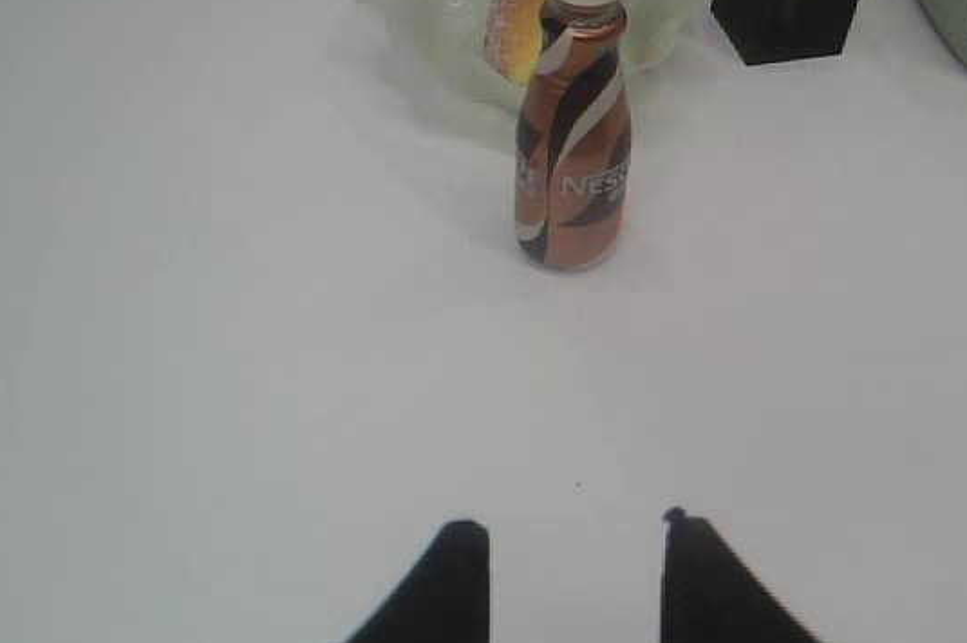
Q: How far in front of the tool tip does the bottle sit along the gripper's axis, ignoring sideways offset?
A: 32.1 centimetres.
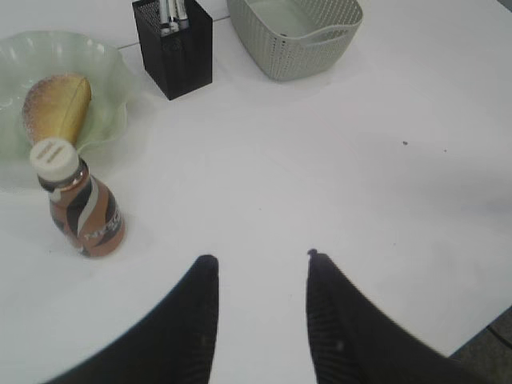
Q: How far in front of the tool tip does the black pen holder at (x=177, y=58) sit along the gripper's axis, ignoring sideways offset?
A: 41.2 centimetres.
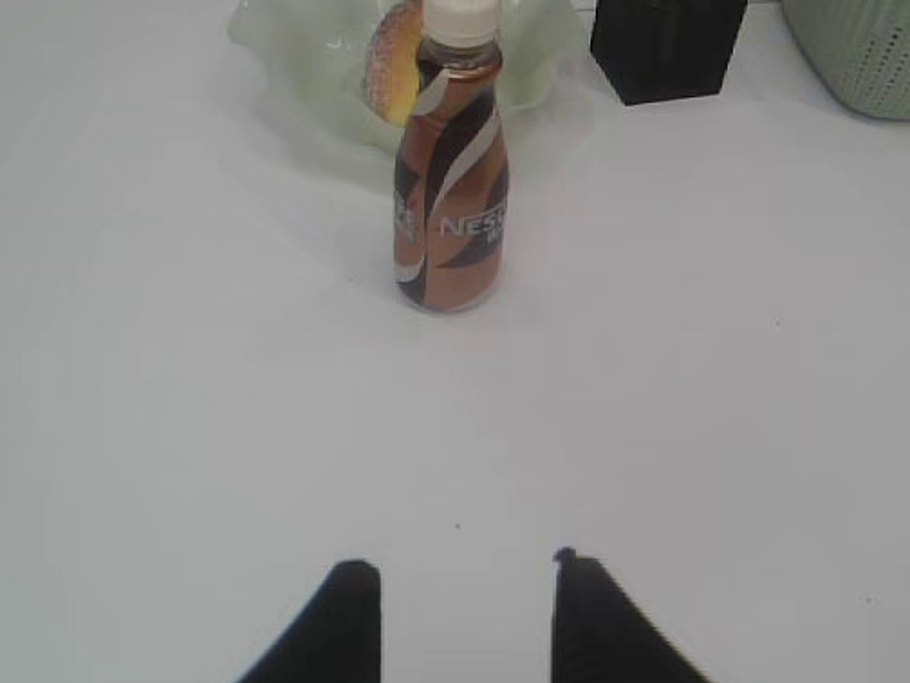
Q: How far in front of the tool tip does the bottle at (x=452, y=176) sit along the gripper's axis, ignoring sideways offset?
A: 31.7 centimetres.
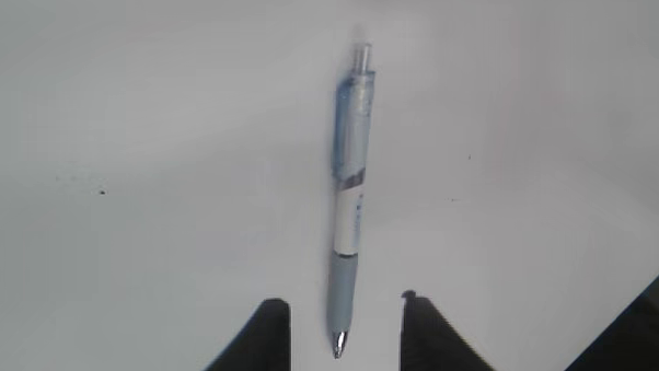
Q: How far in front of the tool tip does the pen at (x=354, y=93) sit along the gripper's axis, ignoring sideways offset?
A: 12.9 centimetres.
